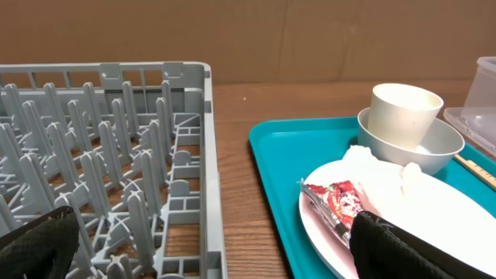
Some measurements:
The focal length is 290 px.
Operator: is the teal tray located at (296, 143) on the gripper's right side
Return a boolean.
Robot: True
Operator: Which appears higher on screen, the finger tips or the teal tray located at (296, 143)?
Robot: The teal tray located at (296, 143)
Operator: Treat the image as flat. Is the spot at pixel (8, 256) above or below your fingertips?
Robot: Below
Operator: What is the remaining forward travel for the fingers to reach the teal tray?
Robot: 11.6 inches
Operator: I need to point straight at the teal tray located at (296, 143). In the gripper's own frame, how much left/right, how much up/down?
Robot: Right 4.7 inches, down 5.7 inches
